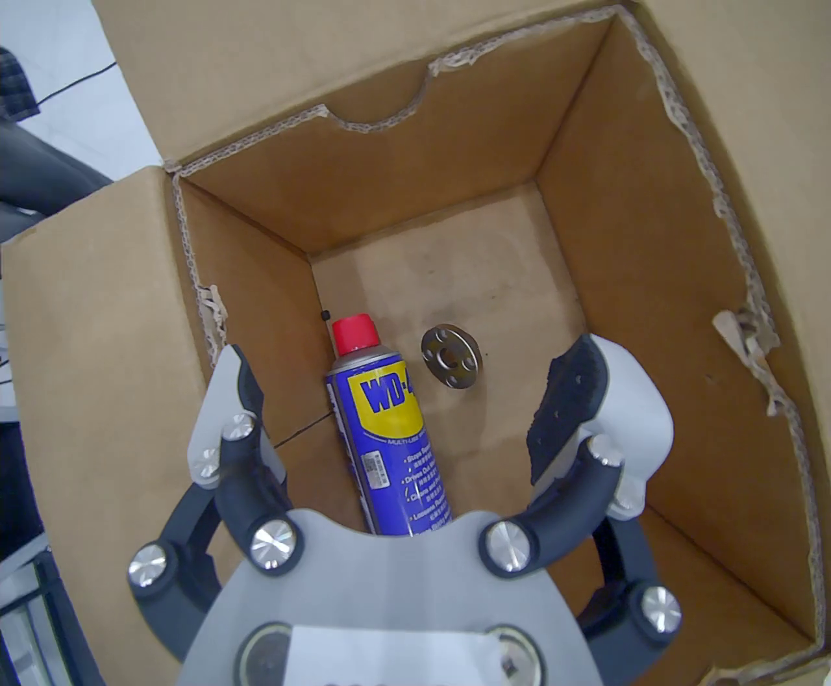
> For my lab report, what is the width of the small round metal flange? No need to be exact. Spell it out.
five centimetres
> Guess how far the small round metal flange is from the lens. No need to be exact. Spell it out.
twenty-five centimetres
